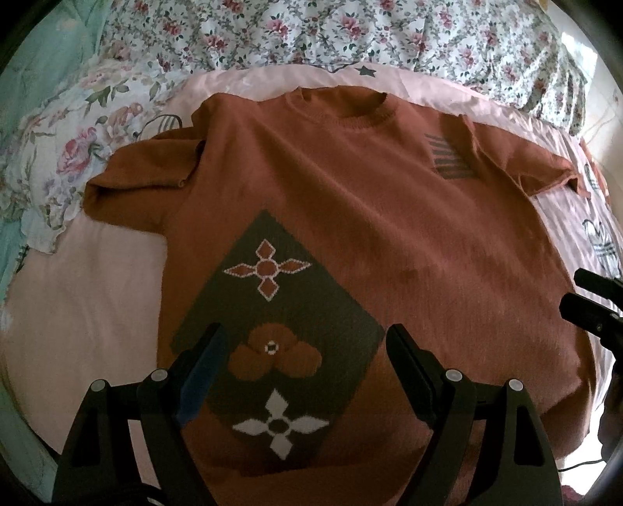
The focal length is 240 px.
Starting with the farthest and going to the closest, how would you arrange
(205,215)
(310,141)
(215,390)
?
(310,141) → (205,215) → (215,390)

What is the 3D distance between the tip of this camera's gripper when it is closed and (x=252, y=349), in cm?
6.9

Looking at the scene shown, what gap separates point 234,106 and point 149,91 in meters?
0.28

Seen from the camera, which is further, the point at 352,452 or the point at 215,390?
the point at 215,390

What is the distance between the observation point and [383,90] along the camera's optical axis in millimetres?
340

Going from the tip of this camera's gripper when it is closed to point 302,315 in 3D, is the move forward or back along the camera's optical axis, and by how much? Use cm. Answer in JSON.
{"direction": "forward", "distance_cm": 5.4}

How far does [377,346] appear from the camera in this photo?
0.549ft

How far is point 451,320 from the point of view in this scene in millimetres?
171

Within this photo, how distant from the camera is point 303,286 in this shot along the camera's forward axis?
0.20 metres

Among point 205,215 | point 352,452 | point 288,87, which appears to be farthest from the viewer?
point 288,87

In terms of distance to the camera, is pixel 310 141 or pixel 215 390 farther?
pixel 310 141

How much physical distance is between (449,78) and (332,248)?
0.55m

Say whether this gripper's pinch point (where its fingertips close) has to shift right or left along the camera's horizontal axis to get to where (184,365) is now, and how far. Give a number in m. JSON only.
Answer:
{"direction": "left", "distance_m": 0.046}

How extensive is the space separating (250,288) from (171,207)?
14.1 centimetres

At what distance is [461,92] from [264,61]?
0.46 meters

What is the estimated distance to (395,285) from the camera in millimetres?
190

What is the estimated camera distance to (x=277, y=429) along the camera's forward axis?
0.474 feet

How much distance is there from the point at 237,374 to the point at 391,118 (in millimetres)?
350

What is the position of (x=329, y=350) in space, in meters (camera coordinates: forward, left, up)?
(0.169, -0.017, -0.067)

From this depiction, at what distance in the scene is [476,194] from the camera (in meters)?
0.25

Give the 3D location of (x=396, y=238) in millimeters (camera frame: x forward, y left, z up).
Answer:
(210, -83, 21)

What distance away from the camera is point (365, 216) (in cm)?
22.0

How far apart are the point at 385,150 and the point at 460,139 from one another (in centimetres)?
15.9

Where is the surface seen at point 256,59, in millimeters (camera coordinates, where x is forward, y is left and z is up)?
(374, 109, 434)

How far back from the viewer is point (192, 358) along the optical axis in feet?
0.26

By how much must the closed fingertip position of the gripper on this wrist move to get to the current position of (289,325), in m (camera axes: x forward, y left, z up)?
(0.050, 0.014, -0.016)
